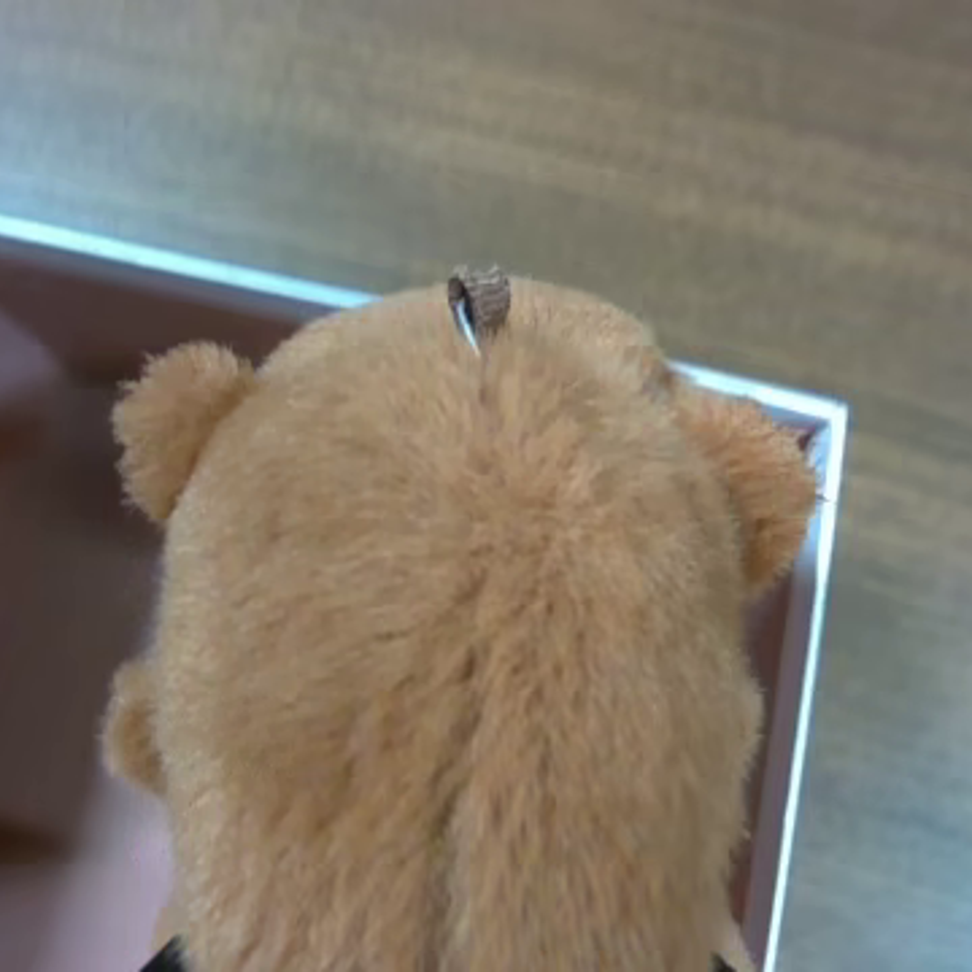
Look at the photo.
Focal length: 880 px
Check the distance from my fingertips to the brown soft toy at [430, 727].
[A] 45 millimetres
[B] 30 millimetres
B
